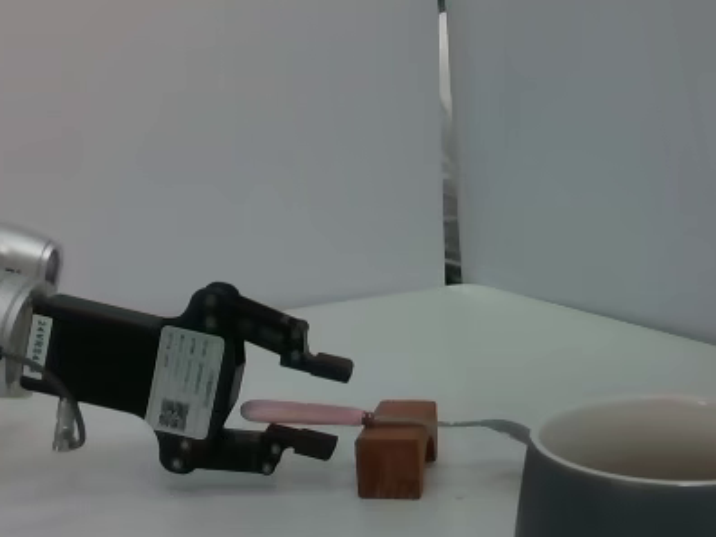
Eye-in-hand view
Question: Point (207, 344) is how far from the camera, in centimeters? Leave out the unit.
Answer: 51.5

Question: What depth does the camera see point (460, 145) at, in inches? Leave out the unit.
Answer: 39.9

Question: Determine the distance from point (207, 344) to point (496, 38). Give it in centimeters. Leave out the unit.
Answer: 51.3

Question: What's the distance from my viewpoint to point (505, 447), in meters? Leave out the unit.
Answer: 0.575

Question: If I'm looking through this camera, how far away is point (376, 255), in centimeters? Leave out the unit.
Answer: 98.6

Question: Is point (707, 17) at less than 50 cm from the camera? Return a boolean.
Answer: False

